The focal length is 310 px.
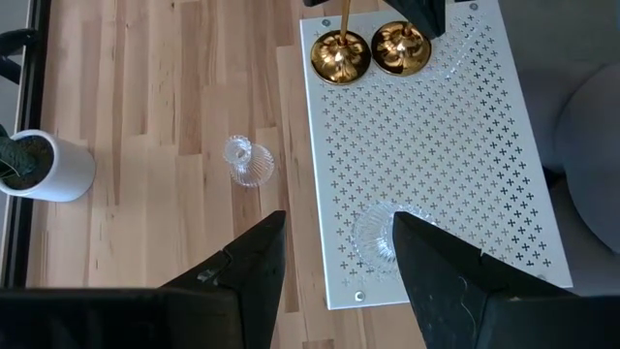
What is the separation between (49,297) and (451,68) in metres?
0.387

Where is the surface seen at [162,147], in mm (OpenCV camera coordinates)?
(-243, -47, 505)

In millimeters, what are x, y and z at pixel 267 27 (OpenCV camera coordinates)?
(-78, -261, 546)

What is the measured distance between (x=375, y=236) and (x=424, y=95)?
0.162 meters

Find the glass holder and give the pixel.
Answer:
(381,237)

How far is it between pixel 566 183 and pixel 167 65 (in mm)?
845

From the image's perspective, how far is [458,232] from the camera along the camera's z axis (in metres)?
0.308

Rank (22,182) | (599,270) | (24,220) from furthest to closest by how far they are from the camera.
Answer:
(599,270) → (24,220) → (22,182)

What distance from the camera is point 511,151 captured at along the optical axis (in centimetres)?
32.4

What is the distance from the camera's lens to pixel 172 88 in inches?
20.76

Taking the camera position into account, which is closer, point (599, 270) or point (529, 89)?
point (599, 270)

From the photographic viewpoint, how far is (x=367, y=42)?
0.356m

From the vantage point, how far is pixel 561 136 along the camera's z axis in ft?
2.201

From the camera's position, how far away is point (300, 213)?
47.4cm

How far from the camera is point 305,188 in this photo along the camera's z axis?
48.2 cm

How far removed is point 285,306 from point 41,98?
539 millimetres

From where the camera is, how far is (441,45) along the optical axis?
1.160 ft

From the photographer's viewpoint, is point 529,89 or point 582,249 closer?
point 582,249
